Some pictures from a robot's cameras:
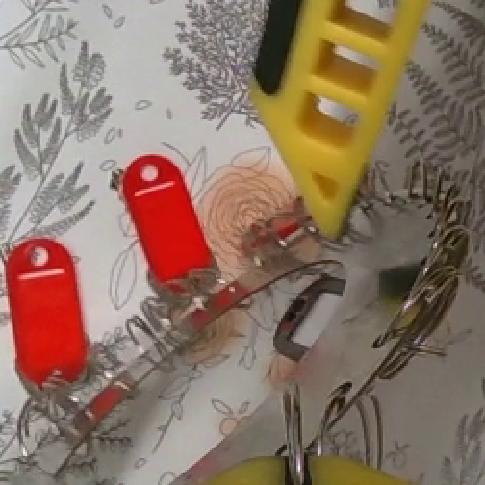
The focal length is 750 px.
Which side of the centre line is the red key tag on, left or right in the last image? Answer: Left.
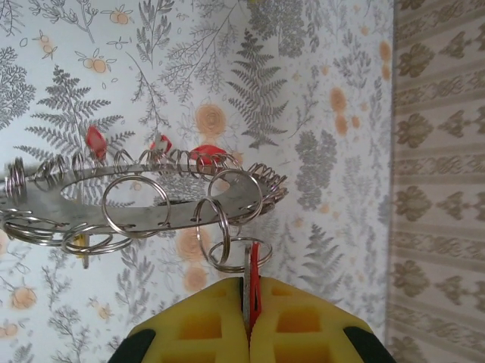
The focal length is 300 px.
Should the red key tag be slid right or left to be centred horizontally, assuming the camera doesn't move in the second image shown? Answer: Right.
